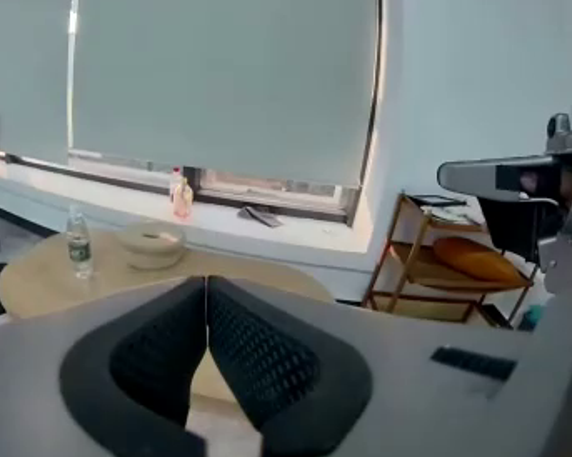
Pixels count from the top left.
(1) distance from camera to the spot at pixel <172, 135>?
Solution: 124.7 centimeters
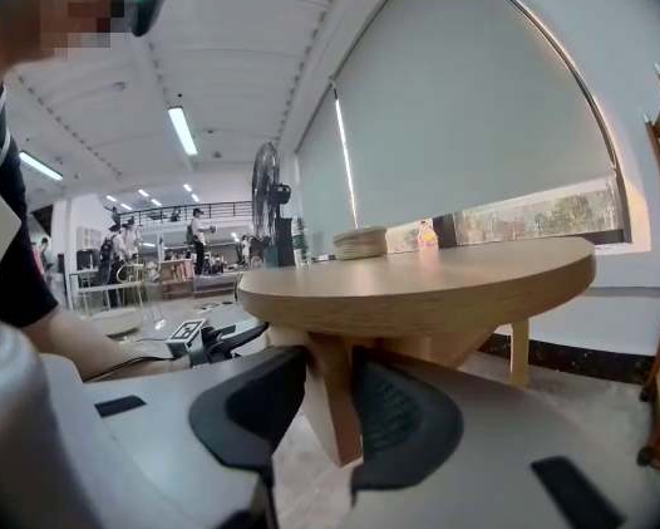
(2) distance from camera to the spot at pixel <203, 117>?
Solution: 234.8 centimeters
